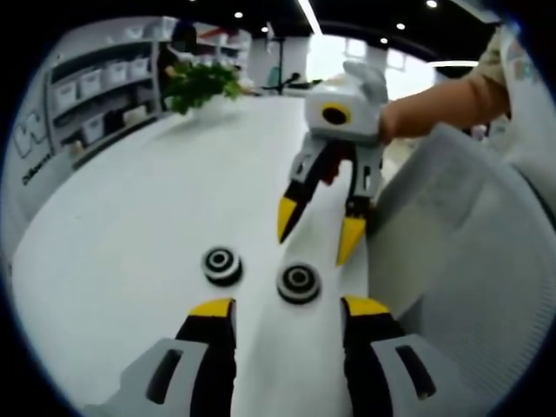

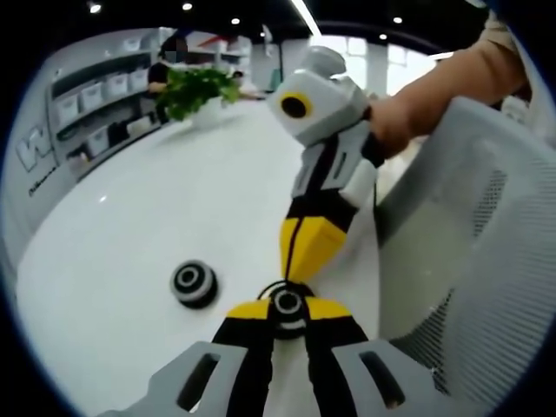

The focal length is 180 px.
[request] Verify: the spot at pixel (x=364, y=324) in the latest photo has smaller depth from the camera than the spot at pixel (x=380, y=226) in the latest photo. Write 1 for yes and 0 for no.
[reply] 1
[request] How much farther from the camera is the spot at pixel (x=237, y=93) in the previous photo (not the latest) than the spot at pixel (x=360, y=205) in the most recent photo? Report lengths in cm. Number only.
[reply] 53.3
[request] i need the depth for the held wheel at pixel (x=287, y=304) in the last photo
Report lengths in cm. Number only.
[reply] 12.5
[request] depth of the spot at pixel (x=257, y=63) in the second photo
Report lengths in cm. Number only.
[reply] 354.2
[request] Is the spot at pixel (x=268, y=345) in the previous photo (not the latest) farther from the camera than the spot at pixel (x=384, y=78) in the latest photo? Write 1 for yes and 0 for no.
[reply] 0
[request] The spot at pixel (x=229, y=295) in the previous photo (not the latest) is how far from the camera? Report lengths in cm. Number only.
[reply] 17.1
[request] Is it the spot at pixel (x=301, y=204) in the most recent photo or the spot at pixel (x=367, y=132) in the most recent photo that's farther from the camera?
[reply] spot at pixel (x=301, y=204) in the most recent photo
